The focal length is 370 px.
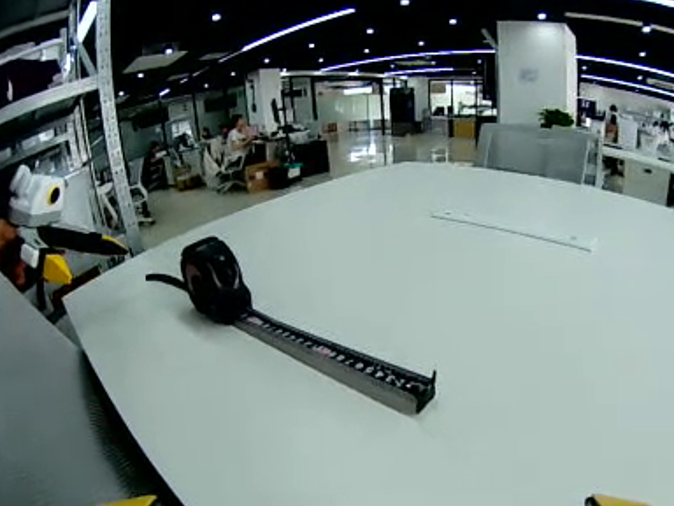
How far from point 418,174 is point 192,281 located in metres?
0.840

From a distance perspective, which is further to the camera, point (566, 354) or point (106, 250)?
point (106, 250)

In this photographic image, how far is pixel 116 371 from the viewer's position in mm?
331

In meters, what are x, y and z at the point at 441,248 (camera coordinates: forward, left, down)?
(0.522, -0.150, -0.009)

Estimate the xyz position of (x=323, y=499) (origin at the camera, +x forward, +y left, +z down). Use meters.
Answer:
(0.182, 0.011, 0.142)

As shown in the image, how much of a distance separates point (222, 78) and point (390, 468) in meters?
7.065

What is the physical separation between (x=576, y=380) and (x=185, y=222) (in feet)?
13.727

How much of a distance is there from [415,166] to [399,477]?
118.0 centimetres

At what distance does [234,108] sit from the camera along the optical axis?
242.94 inches

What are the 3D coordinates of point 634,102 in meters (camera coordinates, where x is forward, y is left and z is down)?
(4.572, -4.953, -3.011)

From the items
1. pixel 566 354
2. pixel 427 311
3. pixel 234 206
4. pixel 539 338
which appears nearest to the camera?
pixel 566 354

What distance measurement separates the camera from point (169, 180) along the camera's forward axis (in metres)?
5.860

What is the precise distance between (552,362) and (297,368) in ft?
0.723

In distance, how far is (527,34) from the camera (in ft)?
13.321

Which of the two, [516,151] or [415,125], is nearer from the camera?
[516,151]

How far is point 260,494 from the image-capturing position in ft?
0.621

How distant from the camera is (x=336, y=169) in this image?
5128mm

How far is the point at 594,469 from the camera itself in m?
0.162

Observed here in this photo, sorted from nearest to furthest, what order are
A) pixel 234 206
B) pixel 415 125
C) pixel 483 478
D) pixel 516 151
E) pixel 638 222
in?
pixel 483 478 < pixel 638 222 < pixel 516 151 < pixel 234 206 < pixel 415 125

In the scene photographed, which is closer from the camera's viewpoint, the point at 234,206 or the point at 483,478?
the point at 483,478

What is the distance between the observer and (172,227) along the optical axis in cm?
382.4

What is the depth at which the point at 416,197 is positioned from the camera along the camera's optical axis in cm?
81.9

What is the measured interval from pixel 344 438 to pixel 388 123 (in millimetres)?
6009
